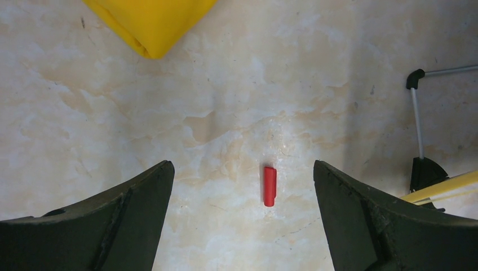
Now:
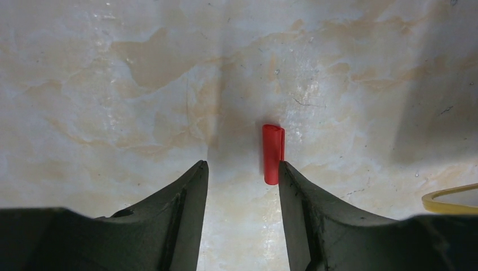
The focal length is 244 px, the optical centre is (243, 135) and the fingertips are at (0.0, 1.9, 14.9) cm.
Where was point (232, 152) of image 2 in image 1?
[244, 184]
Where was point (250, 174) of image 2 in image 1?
[254, 201]
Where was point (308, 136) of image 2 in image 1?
[290, 175]
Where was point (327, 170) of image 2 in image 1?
[303, 199]
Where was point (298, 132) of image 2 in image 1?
[284, 173]
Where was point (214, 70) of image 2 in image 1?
[238, 134]
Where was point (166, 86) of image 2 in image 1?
[210, 141]
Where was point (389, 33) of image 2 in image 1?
[328, 118]
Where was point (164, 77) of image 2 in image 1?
[210, 136]
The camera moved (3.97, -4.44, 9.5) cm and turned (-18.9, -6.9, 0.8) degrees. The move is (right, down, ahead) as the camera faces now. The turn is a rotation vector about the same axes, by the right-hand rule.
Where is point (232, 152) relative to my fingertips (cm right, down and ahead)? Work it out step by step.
In image 1: (244, 184)
Lens distortion: small
Without the rotation = (244, 184) rotated by (18.9, 6.9, -0.8) degrees = (274, 102)
Shift in y = 102 - 152 = -50 px
Pixels from centre = 102 - 135 = -33 px
Depth = (focal length · move down - pixels from centre · move ahead) / shift = (244 · (-4.44) - (-33) · 9.5) / (-50) = (-1083.36 - (-313.5)) / (-50) = -769.86 / (-50) = 15.4 cm
Right of the camera = (x - centre x) · depth / focal length = (232 - 243) · 15.4 / 244 = -0.7 cm
Down from the camera = (y - centre y) · depth / focal length = (152 - 135) · 15.4 / 244 = 1.1 cm
From the fingertips = (right, down, depth) - fingertips = (-0.7, 1.1, 15.4) - (0.0, 1.9, 14.9) = (-0.7, -0.8, 0.5) cm
Between the fingers? maybe
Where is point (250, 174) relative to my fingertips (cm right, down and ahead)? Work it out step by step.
In image 1: (254, 201)
Lens distortion: small
Without the rotation = (254, 201) rotated by (18.9, 6.9, -0.8) degrees = (284, 119)
Shift in y = 119 - 174 = -55 px
Pixels from centre = 119 - 135 = -16 px
Depth = (focal length · move down - pixels from centre · move ahead) / shift = (244 · (-4.44) - (-16) · 9.5) / (-55) = (-1083.36 - (-152)) / (-55) = -931.36 / (-55) = 16.9 cm
Right of the camera = (x - centre x) · depth / focal length = (250 - 243) · 16.9 / 244 = 0.5 cm
Down from the camera = (y - centre y) · depth / focal length = (174 - 135) · 16.9 / 244 = 2.7 cm
From the fingertips = (right, down, depth) - fingertips = (0.5, 2.7, 16.9) - (0.0, 1.9, 14.9) = (0.5, 0.8, 2.0) cm
Between the fingers? no
